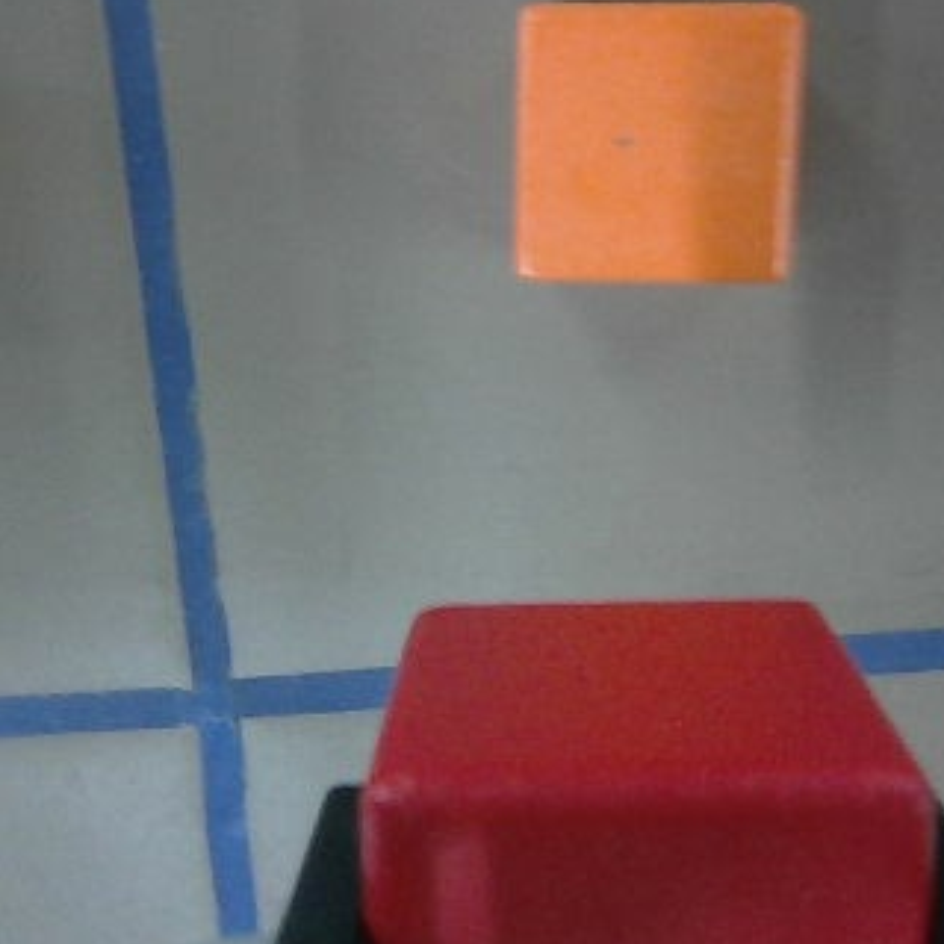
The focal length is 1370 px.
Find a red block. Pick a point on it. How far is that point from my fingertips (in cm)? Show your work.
Where the fingertips would meet: at (623, 854), depth ≈ 16.0 cm
Red block: at (650, 824), depth ≈ 12.2 cm
Ahead = object depth - fingertip depth = 12.2 - 16.0 = -3.8 cm
Right of the fingertips ≈ 0.0 cm
Down from the fingertips ≈ -1.6 cm
Total distance = sqrt(ahead^2 + right^2 + down^2) = sqrt((-3.8)^2 + 0.0^2 + (-1.6)^2) = 4.1 cm
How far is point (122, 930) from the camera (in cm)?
33.1
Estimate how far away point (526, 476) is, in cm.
30.5
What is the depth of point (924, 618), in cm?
30.4
